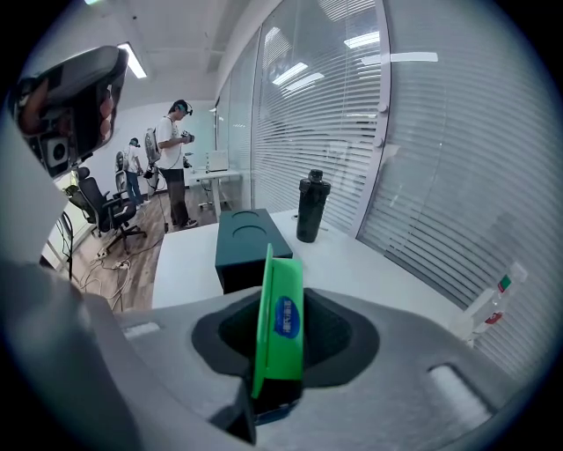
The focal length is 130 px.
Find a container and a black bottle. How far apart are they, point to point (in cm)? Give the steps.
Container: pixel (251, 240), depth ≈ 28.9 cm
Black bottle: pixel (310, 209), depth ≈ 35.8 cm
Offset in the image plane ≈ 16.4 cm
Depth offset = 35.8 − 28.9 = 6.9 cm
Distance = √(offset in the image plane² + depth offset²) = √(16.4² + 6.9²) = 17.8 cm
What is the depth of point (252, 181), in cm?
129.3
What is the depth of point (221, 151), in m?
1.58
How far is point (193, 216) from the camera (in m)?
2.07
